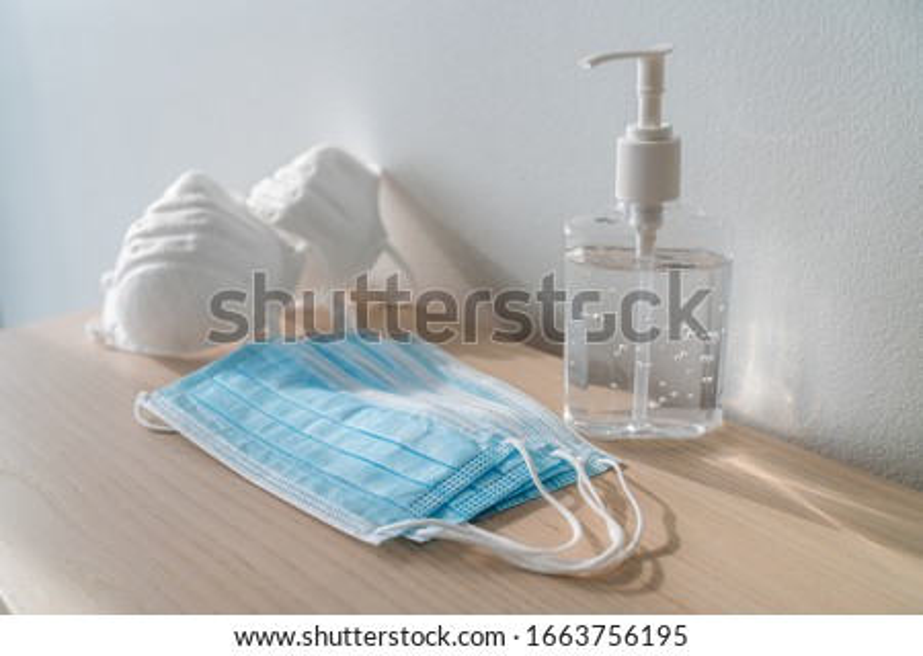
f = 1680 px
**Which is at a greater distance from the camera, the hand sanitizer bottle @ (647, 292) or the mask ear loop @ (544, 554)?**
hand sanitizer bottle

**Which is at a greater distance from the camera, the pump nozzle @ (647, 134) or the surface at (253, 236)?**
surface at (253, 236)

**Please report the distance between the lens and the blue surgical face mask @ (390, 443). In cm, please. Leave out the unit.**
69.7

